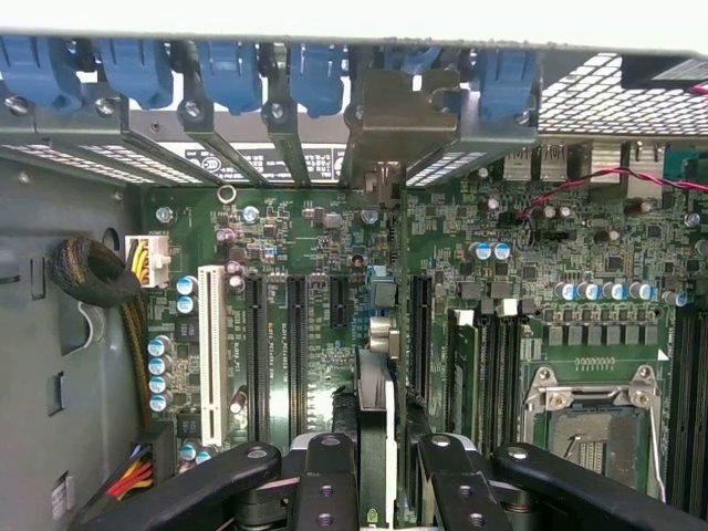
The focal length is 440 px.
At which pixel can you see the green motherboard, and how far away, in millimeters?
[311, 238], 216 millimeters

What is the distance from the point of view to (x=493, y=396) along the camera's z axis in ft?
0.737

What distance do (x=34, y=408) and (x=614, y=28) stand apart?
18.7cm

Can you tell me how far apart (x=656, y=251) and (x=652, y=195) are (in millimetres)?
47

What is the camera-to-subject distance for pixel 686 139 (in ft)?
0.618

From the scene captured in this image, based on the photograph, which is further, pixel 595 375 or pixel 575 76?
pixel 595 375

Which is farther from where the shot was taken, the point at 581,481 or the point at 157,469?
the point at 157,469

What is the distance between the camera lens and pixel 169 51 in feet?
0.319

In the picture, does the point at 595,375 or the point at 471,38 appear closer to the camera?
the point at 471,38

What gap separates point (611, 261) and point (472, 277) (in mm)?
74

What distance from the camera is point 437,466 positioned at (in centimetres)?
9.4

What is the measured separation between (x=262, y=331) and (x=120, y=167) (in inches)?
3.97

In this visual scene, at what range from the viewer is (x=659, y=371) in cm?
23.1

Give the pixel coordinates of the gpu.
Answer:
(378, 383)

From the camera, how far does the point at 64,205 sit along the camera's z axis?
0.159 m

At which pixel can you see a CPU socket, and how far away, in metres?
(592,427), 0.229 metres

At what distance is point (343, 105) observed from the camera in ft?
0.346

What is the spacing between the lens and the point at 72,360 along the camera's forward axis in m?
0.165

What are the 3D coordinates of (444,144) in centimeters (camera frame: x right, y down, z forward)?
(2.4, -3.4, 11.6)

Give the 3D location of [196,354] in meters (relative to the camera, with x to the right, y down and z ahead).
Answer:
(-0.078, 0.042, 0.216)
